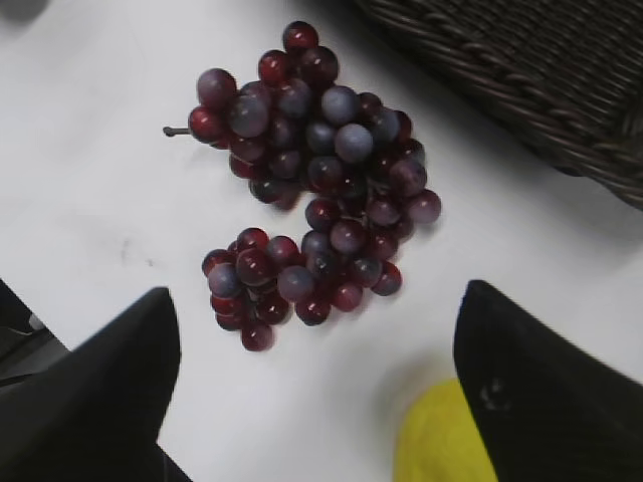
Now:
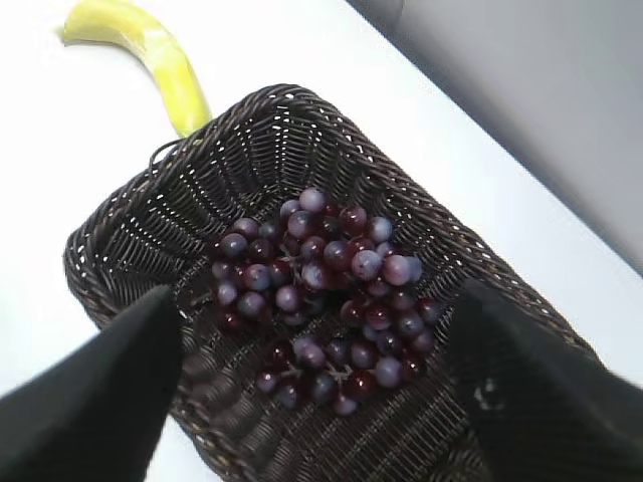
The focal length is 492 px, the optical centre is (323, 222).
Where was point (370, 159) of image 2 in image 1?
out of view
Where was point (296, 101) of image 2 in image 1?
out of view
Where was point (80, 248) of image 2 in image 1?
out of view
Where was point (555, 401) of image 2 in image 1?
on the gripper
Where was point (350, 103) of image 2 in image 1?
out of view
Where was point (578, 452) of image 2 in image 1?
on the gripper
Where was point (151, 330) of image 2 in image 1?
on the gripper
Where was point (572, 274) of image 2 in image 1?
out of view
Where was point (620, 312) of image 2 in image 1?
out of view
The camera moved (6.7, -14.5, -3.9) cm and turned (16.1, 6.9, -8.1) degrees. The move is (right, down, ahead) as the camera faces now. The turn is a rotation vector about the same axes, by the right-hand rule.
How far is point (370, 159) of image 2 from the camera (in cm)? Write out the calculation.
Match in image 1: out of view, so can't triangulate
Estimated depth ≈ 31.9 cm
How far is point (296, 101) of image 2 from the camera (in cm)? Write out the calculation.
Match in image 1: out of view, so can't triangulate
Estimated depth ≈ 32.5 cm
